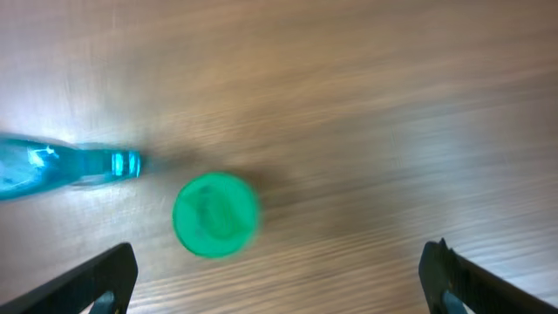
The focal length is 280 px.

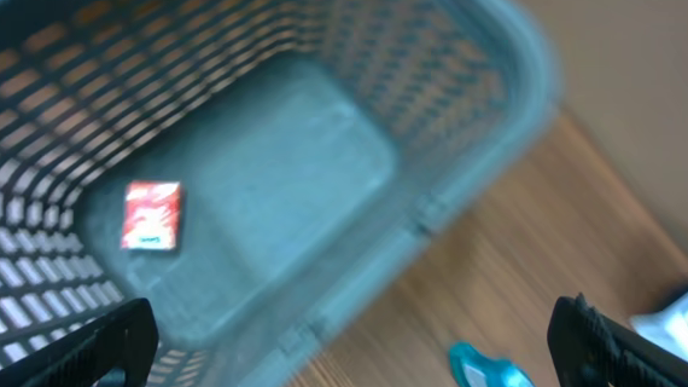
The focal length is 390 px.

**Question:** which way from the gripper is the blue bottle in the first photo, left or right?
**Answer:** Left.

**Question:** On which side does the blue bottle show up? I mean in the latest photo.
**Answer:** Right.

